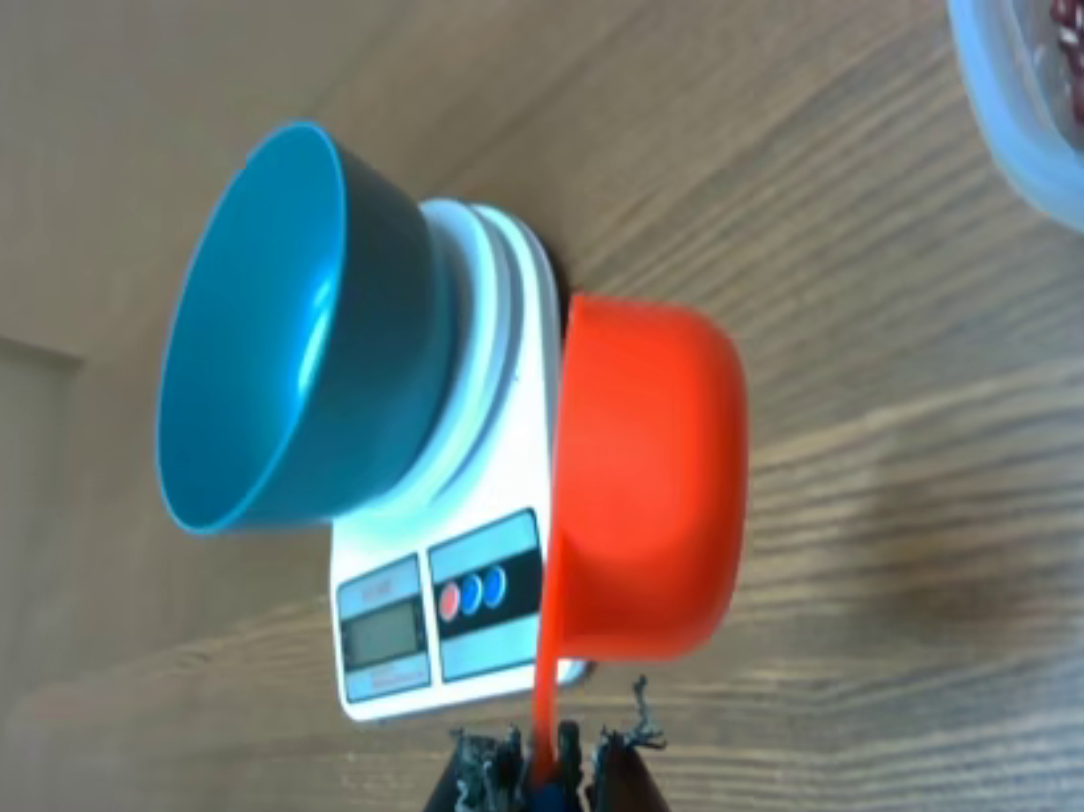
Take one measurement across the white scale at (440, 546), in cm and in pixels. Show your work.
Actual size ≈ 20.5 cm
Edges: (425, 710), (470, 207)
Size in pixels = √((470 − 425)² + (710 − 207)²) = 505 px
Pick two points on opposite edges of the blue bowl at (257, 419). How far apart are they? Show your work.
Actual size ≈ 13.5 cm
Edges: (267, 526), (358, 161)
Size in pixels = √((358 − 267)² + (526 − 161)²) = 376 px
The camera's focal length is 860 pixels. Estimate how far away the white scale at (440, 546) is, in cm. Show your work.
Distance from the camera = focal length × actual size / size in pixels = 860 × 20.5 / 505 = 34.9 cm
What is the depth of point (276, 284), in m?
0.407
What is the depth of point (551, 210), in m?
0.379
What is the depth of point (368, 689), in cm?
37.6
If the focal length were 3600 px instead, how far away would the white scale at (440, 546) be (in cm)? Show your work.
Distance from the camera = focal length × actual size / size in pixels = 3600 × 20.5 / 505 = 146.1 cm
